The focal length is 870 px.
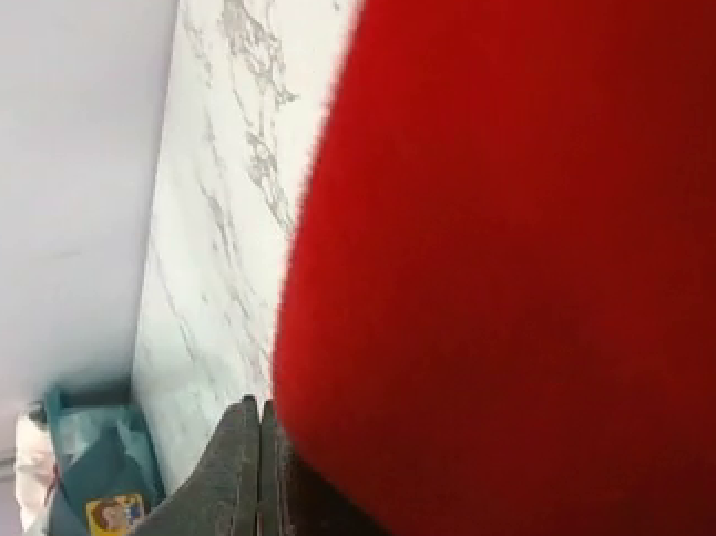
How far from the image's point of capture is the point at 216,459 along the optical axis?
11.3 cm

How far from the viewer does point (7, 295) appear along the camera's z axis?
0.576 metres

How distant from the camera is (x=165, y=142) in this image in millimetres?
450

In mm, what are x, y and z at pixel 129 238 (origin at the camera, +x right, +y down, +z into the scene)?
(-149, -19, 556)

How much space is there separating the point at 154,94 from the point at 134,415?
0.443 metres

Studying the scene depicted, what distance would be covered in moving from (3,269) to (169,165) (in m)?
0.163

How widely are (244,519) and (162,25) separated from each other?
32.5 centimetres

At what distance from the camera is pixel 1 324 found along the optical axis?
61.6 cm

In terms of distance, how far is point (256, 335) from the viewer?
35.0 cm

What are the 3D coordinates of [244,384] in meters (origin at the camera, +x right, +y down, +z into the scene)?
(-0.051, 0.053, 0.388)

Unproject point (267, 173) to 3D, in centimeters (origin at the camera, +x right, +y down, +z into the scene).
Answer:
(-3.1, -3.2, 29.7)

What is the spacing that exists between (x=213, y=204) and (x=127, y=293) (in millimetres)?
289

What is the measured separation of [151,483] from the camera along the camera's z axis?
744 mm

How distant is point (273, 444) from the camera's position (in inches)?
4.75

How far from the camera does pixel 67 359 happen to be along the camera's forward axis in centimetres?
73.1

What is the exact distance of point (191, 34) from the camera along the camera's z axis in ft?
1.163
